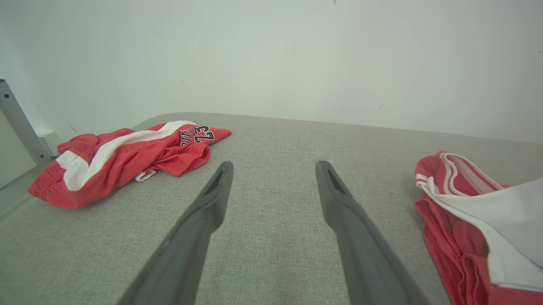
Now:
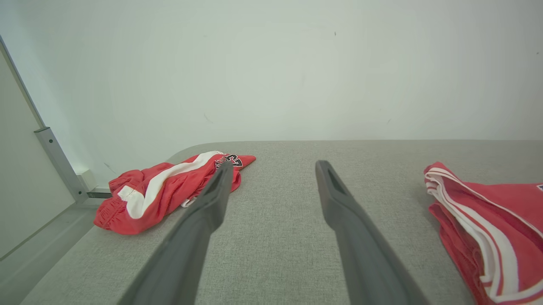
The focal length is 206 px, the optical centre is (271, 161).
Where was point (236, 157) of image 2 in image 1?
[207, 129]
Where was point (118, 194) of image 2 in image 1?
[57, 160]
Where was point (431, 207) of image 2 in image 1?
[417, 203]
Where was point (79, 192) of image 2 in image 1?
[42, 156]
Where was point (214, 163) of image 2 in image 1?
[179, 133]
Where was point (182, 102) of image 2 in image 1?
[157, 63]
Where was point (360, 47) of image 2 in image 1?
[361, 20]
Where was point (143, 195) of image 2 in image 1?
[88, 163]
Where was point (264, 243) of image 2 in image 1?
[225, 230]
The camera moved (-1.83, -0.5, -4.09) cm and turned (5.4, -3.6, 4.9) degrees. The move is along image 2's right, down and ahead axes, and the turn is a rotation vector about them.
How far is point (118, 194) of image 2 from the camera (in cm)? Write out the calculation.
Match in image 1: (57, 160)
Lens distortion: too large to triangulate
Estimated depth ≈ 27.5 cm
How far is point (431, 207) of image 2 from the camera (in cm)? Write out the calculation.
Match in image 1: (417, 203)
Lens distortion: small
Corrected for the turn = (417, 203) rotated by (-5.4, 3.6, -4.9) degrees = (445, 212)
Disparity in x = 445 - 431 = 14 px
Pixels from centre = 445 - 271 = 174 px
Depth = (focal length × move right - pixels from centre × move ahead) / disparity = (206 × (-1.83) - 174 × (-4.09)) / 14 = (-376.98 - (-711.66)) / 14 = 334.68 / 14 = 23.9 cm
